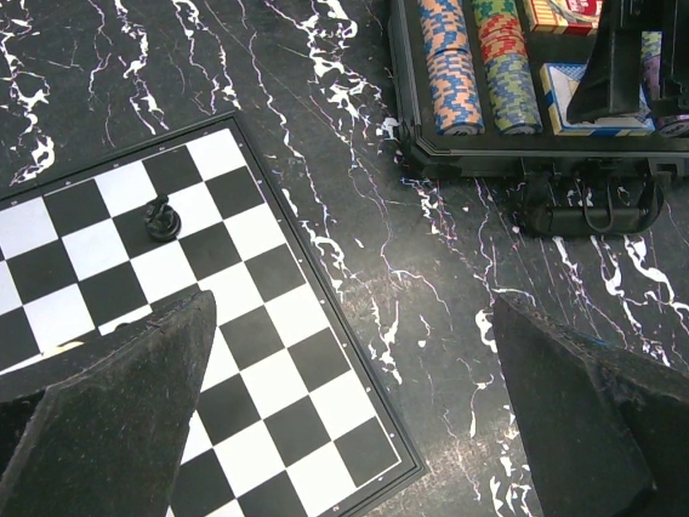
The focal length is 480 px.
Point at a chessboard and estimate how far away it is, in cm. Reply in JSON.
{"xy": [297, 446], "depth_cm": 32.1}
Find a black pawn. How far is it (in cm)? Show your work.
Pixel: (163, 221)
Endpoints: (150, 203), (172, 239)
Apparent size = √((172 − 150)² + (239 − 203)²) = 42 px
Physical size ≈ 3.0 cm
Distance = focal length × physical size / apparent size = 480 × 3.0 / 42 = 34.3 cm
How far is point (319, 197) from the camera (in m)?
0.401
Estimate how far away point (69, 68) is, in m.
0.396
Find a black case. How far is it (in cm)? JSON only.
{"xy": [540, 160], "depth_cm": 39.1}
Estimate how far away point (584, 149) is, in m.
0.395
